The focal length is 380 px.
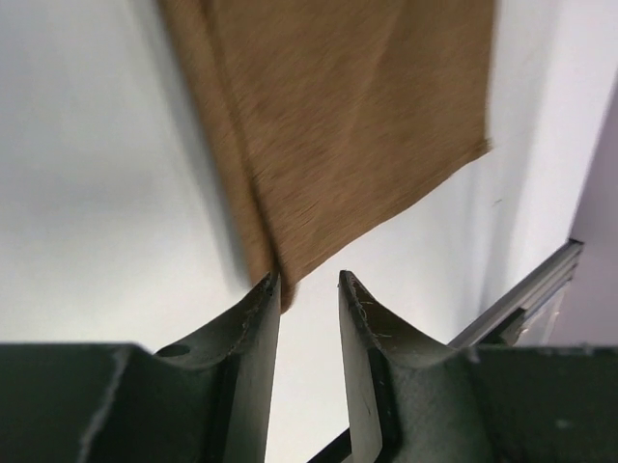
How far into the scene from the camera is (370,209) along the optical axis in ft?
0.835

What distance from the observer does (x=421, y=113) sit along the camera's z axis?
0.255m

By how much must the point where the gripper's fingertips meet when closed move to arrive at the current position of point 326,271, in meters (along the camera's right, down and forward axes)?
(0.012, 0.008, 0.108)

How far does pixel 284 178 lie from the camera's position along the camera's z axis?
197 mm

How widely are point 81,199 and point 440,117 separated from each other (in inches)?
9.13

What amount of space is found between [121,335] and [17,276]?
0.053 metres

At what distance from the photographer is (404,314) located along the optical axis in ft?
1.151

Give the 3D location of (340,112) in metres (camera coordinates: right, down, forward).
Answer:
(0.015, -0.068, 0.208)

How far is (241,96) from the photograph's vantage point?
0.550ft

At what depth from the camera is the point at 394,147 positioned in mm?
250

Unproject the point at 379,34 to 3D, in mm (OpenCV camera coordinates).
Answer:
(37, -111, 208)

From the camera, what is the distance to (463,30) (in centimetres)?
25.3

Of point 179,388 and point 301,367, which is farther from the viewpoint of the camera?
point 301,367

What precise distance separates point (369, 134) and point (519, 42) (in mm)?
187

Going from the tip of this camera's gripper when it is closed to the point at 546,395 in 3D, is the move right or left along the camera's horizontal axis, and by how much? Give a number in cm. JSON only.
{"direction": "right", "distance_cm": 2.1}

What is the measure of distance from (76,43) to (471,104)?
0.261 m

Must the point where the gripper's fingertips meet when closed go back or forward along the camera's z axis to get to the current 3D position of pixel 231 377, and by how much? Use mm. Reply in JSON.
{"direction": "back", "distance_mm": 91}

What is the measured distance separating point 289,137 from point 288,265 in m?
0.070

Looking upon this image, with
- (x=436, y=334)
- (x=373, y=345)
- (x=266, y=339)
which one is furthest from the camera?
(x=436, y=334)

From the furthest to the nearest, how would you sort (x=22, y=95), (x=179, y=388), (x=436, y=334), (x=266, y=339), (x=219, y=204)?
(x=436, y=334)
(x=219, y=204)
(x=22, y=95)
(x=266, y=339)
(x=179, y=388)

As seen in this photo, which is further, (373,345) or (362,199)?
(362,199)

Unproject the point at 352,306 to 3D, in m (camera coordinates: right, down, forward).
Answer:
(0.011, 0.020, 0.105)

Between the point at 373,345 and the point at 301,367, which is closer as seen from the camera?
the point at 373,345

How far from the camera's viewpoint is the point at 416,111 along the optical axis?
0.826 feet

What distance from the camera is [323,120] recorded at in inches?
7.94

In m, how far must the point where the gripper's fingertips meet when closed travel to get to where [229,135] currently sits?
0.075

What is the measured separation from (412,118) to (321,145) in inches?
3.23
